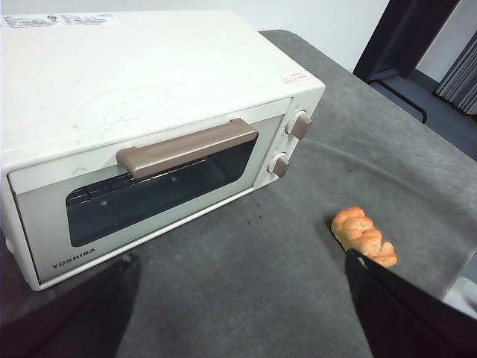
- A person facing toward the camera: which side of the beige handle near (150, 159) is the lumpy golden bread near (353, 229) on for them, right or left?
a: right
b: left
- b
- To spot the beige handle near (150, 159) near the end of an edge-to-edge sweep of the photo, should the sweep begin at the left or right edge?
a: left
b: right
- b
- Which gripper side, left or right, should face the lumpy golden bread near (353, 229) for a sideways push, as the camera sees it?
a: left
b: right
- b
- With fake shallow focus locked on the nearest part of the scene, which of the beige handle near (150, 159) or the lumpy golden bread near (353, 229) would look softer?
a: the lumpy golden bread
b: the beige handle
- a
